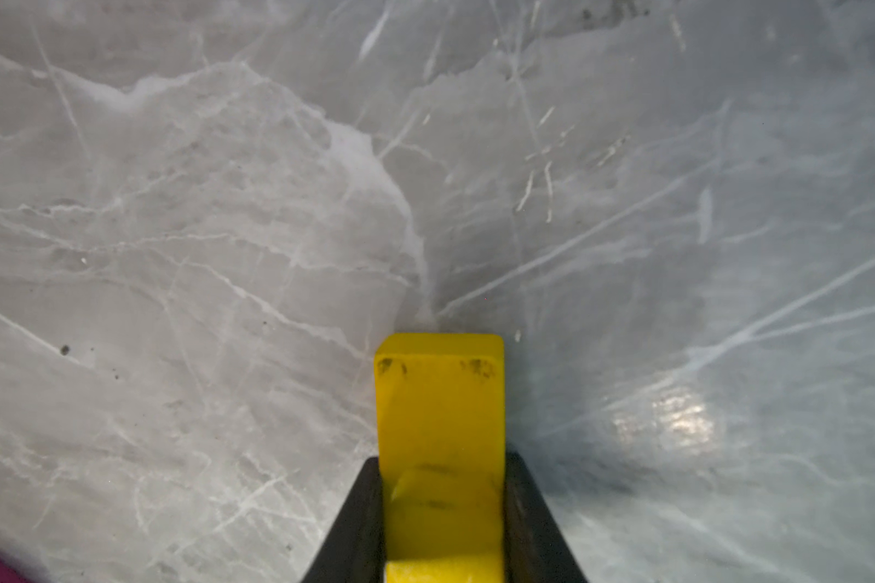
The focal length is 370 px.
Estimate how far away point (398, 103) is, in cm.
9.0
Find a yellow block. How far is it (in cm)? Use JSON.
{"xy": [438, 374], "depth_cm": 8.1}
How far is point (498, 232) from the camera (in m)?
0.090
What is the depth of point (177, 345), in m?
0.109
